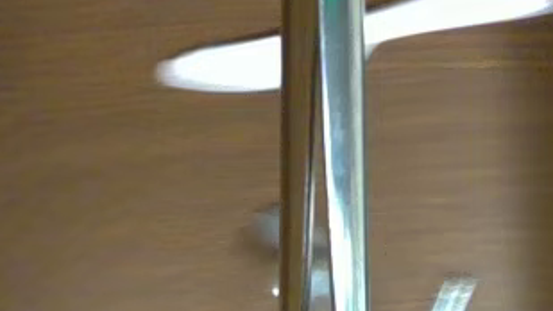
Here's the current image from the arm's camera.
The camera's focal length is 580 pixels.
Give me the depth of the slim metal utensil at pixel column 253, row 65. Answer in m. The depth is 0.26 m.
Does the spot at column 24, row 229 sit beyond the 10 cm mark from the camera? yes
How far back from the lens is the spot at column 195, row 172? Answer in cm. About 27 cm from the camera.
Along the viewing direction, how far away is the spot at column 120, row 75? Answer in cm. About 27 cm.
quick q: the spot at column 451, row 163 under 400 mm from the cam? yes
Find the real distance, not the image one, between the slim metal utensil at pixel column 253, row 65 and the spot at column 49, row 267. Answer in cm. Best guess: 13 cm.
